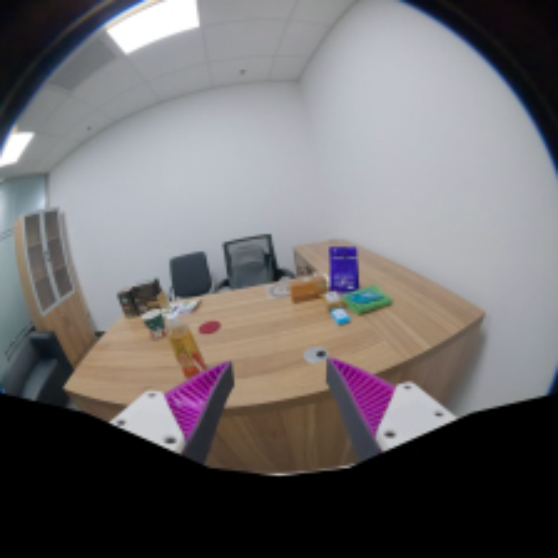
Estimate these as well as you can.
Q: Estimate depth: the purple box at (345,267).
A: 865 millimetres
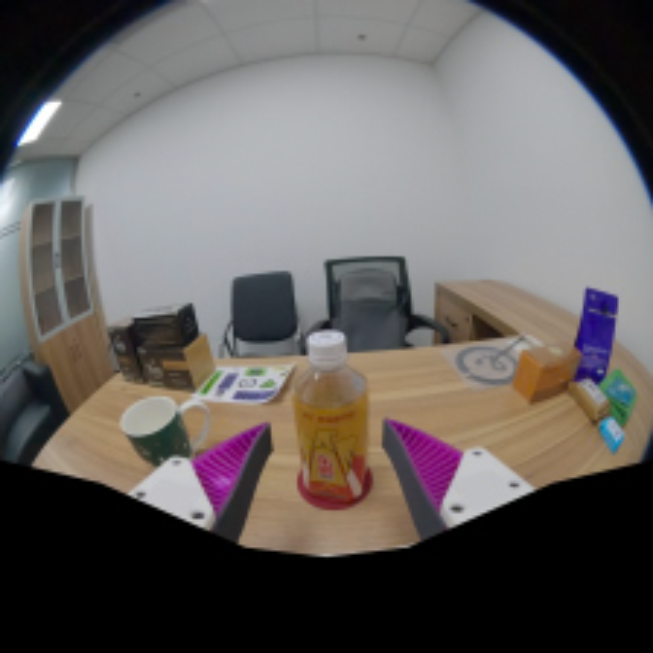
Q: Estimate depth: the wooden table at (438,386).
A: 426 millimetres
